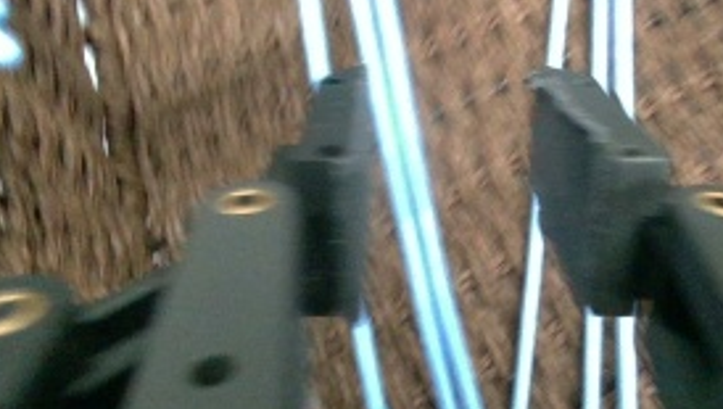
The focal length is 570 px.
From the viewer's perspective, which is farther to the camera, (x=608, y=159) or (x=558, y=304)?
(x=558, y=304)

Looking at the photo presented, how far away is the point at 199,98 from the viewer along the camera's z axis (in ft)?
0.641

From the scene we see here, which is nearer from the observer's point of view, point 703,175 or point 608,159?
point 608,159

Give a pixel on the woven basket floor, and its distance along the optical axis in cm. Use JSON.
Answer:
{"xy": [96, 101], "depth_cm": 19.0}

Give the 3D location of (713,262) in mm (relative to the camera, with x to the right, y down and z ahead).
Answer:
(41, 7, 64)

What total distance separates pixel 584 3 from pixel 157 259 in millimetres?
166

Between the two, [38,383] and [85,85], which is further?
[85,85]

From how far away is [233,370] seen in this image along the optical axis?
0.184 feet

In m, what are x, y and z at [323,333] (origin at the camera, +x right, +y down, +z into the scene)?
(-0.011, 0.039, 0.177)

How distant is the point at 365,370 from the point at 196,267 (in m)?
0.115

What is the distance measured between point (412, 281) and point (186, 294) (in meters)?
0.119

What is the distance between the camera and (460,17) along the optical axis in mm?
194

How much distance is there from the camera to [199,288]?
0.065m

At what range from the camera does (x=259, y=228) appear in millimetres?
75

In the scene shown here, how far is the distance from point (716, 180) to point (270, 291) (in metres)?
0.167

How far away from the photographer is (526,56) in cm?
18.9

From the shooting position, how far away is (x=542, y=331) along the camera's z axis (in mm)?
171

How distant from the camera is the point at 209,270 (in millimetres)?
68
